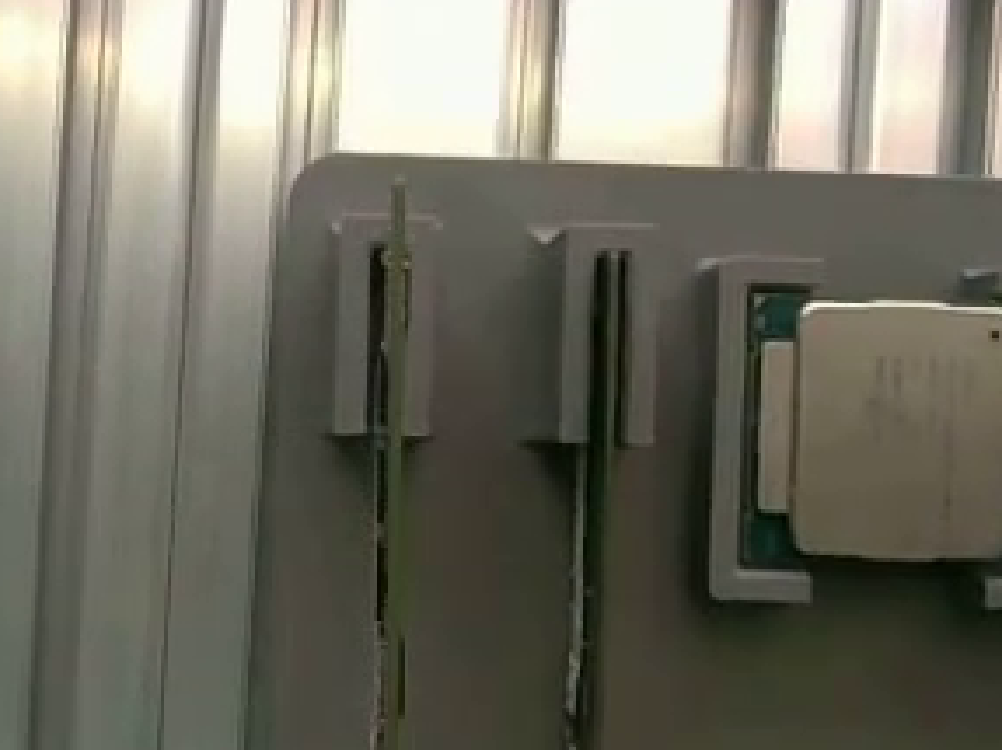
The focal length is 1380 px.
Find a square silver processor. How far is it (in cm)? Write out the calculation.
Position in the image: (909, 385)
Edges: (905, 305), (905, 559)
Span in pixels = 559 - 305 = 254 px
Real span ≈ 4.3 cm
Depth = focal length · real span / span in pixels = 1380 · 4.3 / 254 = 23.4 cm
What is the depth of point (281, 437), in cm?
24.6
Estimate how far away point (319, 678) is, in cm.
24.5
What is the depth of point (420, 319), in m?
0.22
